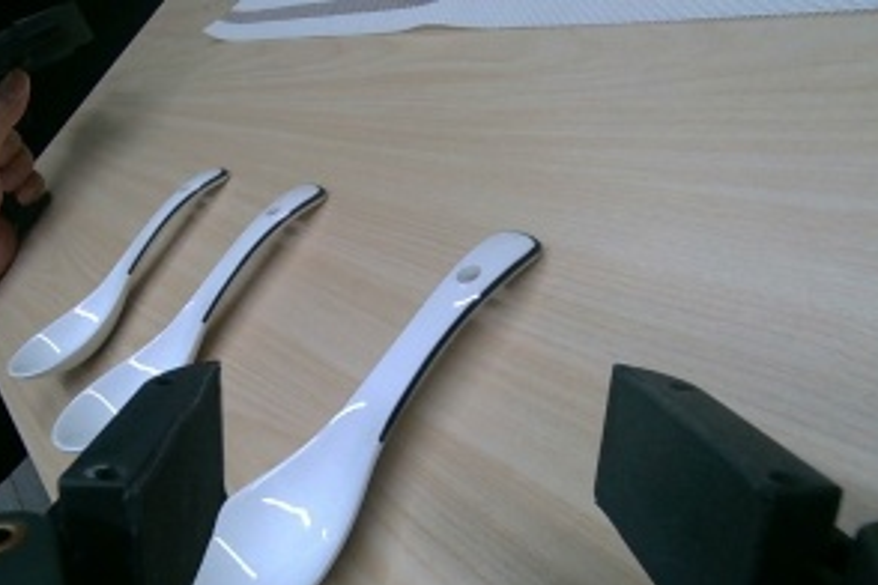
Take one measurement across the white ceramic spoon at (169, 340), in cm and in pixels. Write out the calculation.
Physical size ≈ 13.3 cm
Opposite edges: (61, 449), (321, 190)
Apparent size = √((321 − 61)² + (449 − 190)²) = 367 px
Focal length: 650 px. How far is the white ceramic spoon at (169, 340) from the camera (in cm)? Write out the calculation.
Depth = focal length × physical size / apparent size = 650 × 13.3 / 367 = 23.6 cm
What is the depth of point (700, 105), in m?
0.17
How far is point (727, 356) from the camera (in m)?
0.13
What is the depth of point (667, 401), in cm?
8.3
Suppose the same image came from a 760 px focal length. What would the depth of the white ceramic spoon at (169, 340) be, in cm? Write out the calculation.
Depth = focal length × physical size / apparent size = 760 × 13.3 / 367 = 27.5 cm
